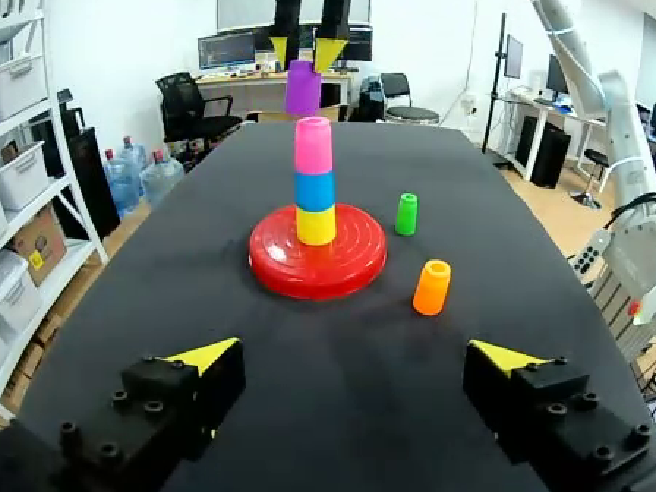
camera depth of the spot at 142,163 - 190 centimetres.
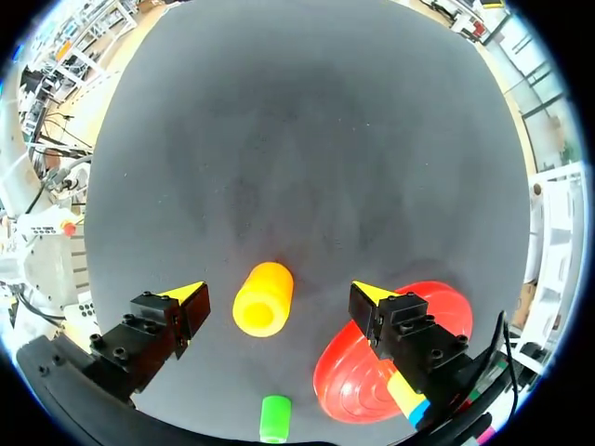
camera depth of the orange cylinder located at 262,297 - 8 centimetres.
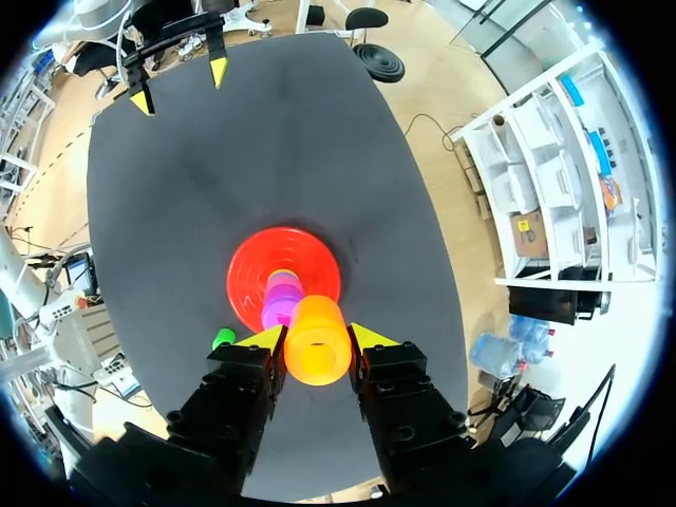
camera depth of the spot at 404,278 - 37 centimetres.
